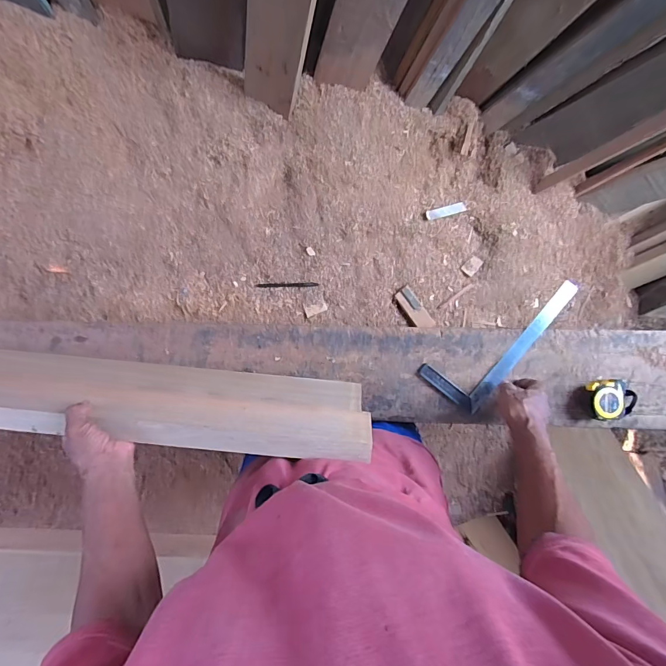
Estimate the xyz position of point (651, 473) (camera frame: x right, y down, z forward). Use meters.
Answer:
(1.022, 0.452, 1.227)

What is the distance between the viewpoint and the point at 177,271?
33.52 inches

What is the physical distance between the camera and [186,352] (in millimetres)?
738

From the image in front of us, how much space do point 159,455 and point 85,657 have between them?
48.46 inches

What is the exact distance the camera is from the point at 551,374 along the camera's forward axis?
2.324 ft

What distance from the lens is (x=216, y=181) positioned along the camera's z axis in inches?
32.39

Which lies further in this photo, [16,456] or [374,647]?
[16,456]

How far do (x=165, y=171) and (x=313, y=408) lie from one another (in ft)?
1.970

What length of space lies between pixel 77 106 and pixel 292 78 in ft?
1.480

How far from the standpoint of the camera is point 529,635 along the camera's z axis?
0.703 ft

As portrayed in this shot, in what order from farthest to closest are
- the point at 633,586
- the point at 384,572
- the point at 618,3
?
1. the point at 633,586
2. the point at 618,3
3. the point at 384,572

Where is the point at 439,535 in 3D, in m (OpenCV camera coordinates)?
(0.083, 0.159, 0.300)

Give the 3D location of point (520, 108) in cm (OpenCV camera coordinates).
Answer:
(39.5, -47.3, 80.5)

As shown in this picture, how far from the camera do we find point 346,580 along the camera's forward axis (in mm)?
254

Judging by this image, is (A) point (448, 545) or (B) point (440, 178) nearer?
(A) point (448, 545)

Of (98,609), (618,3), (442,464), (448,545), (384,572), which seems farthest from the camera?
(442,464)

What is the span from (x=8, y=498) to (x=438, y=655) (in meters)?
1.863

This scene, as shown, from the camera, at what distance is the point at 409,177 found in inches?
34.28

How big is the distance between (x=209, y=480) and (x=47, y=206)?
100.6cm

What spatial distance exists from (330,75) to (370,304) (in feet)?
1.545

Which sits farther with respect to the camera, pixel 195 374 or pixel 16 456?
pixel 16 456

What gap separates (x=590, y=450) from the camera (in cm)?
108.6

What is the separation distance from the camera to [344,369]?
28.71 inches
